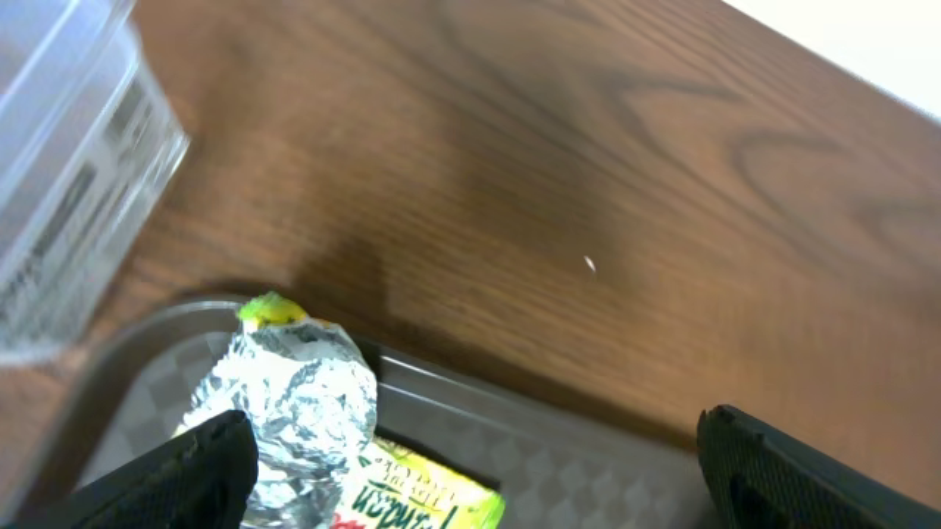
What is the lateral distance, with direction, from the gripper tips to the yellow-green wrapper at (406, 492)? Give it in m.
left 0.027 m

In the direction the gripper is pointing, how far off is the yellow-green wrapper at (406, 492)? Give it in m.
0.065 m

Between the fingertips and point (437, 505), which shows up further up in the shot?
the fingertips

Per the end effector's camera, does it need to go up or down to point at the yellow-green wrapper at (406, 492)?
down

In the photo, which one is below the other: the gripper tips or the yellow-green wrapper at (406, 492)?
the yellow-green wrapper at (406, 492)

